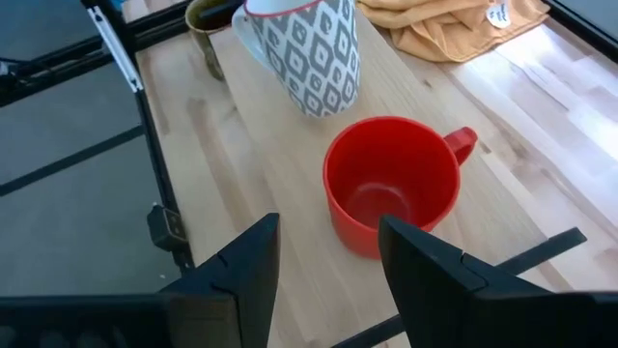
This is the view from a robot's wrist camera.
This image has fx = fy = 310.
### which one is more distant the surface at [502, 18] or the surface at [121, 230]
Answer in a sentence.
The surface at [121, 230] lies farther out.

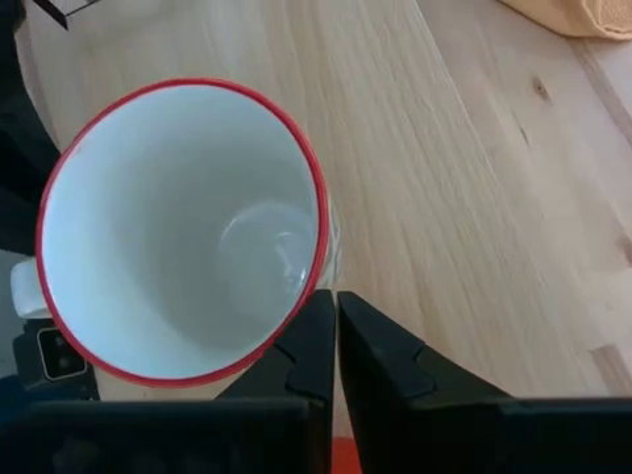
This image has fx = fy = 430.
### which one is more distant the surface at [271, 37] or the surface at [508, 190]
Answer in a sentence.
The surface at [508, 190] lies farther out.

